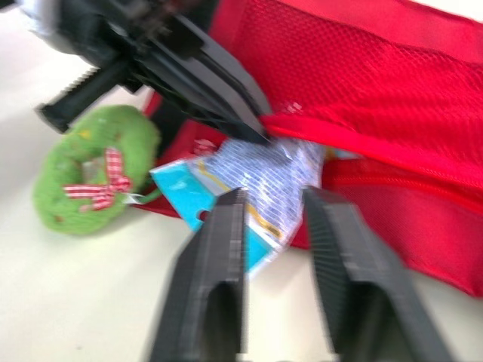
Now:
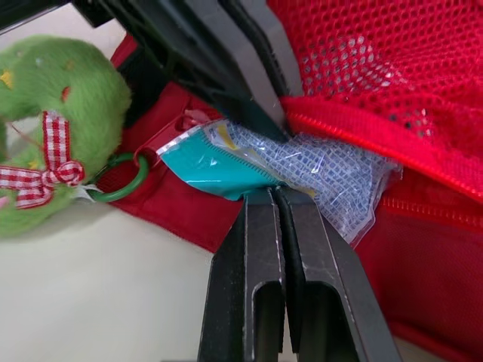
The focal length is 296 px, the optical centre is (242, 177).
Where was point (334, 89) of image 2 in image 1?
[294, 108]
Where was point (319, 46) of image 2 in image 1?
[279, 83]
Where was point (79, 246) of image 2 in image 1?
[147, 237]
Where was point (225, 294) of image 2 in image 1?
on the gripper
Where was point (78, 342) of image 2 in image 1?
[159, 292]
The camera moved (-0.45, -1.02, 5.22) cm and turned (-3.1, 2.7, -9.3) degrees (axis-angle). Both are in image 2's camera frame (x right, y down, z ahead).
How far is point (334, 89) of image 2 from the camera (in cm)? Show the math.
In image 1: (294, 108)
Lens distortion: small
Corrected for the turn = (294, 108) rotated by (3.1, -2.7, 9.3) degrees = (292, 100)
Shift in x = 292 − 334 = -42 px
Pixels from centre = 292 − 242 = 50 px
Depth = (focal length × move right − pixels from centre × move ahead) / shift = (296 × (-0.45) − 50 × 5.22) / (-42) = (-133.2 − 261) / (-42) = -394.2 / (-42) = 9.4 cm
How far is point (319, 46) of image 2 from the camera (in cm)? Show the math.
In image 1: (279, 83)
Lens distortion: small
Corrected for the turn = (279, 83) rotated by (3.1, -2.7, 9.3) degrees = (282, 72)
Shift in x = 282 − 319 = -37 px
Pixels from centre = 282 − 242 = 40 px
Depth = (focal length × move right − pixels from centre × move ahead) / shift = (296 × (-0.45) − 40 × 5.22) / (-37) = (-133.2 − 208.8) / (-37) = -342 / (-37) = 9.2 cm
